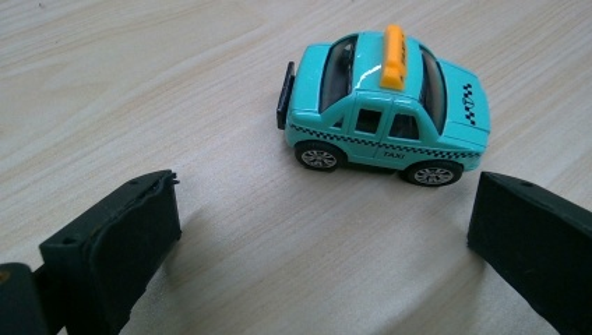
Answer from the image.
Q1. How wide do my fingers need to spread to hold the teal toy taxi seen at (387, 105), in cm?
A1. 4.2 centimetres

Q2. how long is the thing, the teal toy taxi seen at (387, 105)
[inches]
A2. 2.6 inches

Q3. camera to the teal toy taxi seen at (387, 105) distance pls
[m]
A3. 0.085 metres

